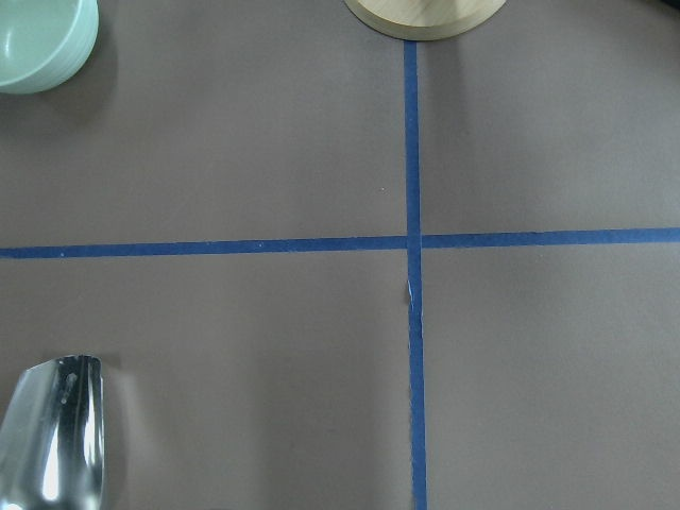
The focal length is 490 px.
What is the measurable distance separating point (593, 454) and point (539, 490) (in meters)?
0.045

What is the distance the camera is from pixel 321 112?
387mm

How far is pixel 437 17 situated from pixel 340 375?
0.278m

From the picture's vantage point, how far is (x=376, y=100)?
38.2 cm

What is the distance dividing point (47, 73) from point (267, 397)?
29.8 centimetres

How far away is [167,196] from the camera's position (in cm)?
39.8

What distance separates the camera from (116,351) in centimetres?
39.2

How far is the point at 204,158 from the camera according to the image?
0.397 m

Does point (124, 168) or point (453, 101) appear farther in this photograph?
point (124, 168)

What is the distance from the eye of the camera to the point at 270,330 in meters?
0.376

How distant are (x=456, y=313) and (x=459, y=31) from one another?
0.705 ft

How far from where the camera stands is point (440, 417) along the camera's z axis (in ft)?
1.159

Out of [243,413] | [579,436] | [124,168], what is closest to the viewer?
[579,436]

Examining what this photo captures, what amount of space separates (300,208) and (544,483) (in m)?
0.264

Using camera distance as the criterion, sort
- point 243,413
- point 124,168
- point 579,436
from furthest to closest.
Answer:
point 124,168
point 243,413
point 579,436

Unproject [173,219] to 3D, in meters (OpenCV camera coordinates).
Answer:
(-0.135, -0.027, 0.396)

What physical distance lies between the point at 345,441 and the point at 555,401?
0.151 metres

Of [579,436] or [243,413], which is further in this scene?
[243,413]

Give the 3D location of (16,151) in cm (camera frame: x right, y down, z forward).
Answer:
(-27.9, -8.8, 42.1)

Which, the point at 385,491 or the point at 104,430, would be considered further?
the point at 104,430

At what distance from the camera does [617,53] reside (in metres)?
0.361

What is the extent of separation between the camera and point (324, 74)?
39.0cm

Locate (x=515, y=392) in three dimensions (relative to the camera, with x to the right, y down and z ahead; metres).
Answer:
(0.124, 0.099, 0.348)
